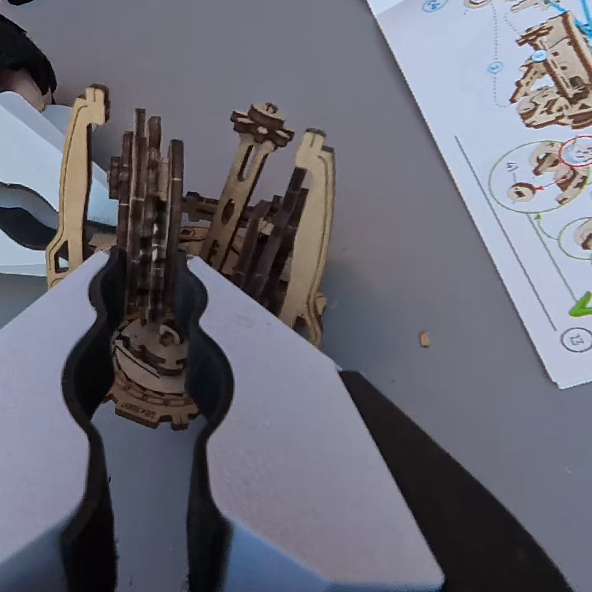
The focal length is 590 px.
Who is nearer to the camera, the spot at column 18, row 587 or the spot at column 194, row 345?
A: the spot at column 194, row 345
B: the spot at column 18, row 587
B: the spot at column 18, row 587
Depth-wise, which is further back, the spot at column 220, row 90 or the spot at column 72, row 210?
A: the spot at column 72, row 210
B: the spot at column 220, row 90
B: the spot at column 220, row 90
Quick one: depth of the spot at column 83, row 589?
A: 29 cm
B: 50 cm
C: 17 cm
C: 17 cm
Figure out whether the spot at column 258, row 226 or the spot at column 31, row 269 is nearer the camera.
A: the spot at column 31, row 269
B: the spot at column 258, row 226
B: the spot at column 258, row 226
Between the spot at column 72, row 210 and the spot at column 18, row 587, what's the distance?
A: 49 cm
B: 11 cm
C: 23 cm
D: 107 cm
B: 11 cm
